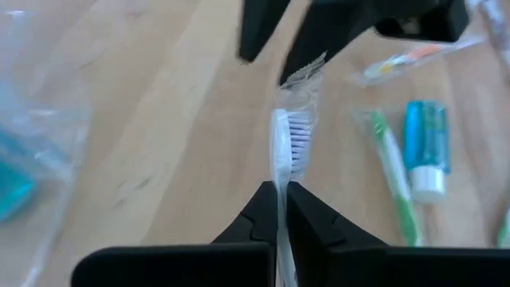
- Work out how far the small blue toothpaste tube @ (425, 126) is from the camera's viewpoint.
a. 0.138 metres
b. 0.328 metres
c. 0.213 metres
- c.
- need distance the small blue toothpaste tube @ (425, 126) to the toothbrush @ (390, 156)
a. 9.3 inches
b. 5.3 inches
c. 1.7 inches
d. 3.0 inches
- c.
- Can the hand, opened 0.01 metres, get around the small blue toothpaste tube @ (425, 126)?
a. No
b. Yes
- a.
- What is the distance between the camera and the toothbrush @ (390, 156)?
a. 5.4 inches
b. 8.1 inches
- b.
